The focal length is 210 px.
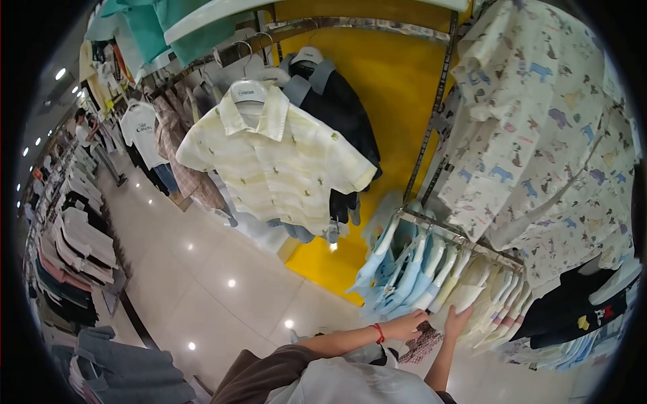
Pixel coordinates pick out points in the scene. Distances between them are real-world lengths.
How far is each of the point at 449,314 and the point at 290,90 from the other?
655 mm

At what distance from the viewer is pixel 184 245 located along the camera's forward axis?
1480 millimetres

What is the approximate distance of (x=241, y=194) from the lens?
0.547 m

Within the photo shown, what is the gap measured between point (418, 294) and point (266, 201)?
50.0 cm

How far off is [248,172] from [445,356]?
67.2cm

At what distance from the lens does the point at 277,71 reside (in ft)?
1.056

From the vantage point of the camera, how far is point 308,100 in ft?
1.144

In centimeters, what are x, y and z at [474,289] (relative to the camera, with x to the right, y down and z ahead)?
(39.7, 21.7, 44.1)

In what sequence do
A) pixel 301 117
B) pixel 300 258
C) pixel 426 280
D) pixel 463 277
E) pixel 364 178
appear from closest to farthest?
pixel 301 117 → pixel 364 178 → pixel 426 280 → pixel 463 277 → pixel 300 258

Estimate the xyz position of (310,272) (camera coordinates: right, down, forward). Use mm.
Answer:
(-128, 392, 1282)

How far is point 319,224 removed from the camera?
0.558 m

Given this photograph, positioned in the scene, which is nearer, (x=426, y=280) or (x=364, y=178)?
(x=364, y=178)

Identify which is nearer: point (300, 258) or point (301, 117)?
point (301, 117)

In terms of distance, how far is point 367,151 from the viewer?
0.398 metres

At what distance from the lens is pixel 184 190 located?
59.8cm

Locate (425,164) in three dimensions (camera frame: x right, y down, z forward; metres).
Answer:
(0.311, -0.154, 0.622)

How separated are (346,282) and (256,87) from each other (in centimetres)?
112.5

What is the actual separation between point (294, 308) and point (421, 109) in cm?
132.6

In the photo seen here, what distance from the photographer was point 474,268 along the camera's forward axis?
1.867 ft

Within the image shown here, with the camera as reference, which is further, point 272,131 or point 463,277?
point 463,277

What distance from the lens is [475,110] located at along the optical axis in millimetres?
173

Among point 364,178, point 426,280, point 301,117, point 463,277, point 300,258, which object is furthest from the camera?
point 300,258

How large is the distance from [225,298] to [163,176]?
102.1cm
